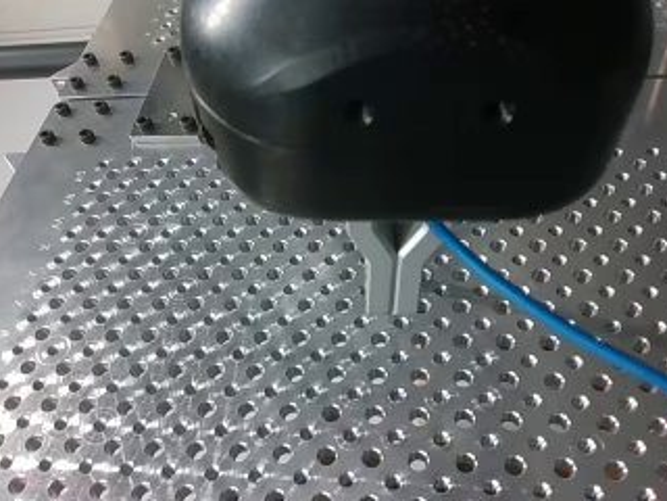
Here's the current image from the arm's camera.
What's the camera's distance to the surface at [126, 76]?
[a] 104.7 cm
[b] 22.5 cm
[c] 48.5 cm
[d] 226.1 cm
[c] 48.5 cm
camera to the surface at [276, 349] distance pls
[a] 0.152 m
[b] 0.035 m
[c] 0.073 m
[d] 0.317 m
[d] 0.317 m
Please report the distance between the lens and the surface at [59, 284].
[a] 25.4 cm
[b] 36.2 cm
[b] 36.2 cm
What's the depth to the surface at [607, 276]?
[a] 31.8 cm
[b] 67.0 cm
[a] 31.8 cm
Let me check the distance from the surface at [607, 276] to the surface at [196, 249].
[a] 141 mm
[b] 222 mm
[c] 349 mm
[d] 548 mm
[b] 222 mm
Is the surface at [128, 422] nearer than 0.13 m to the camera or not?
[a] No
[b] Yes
[a] No
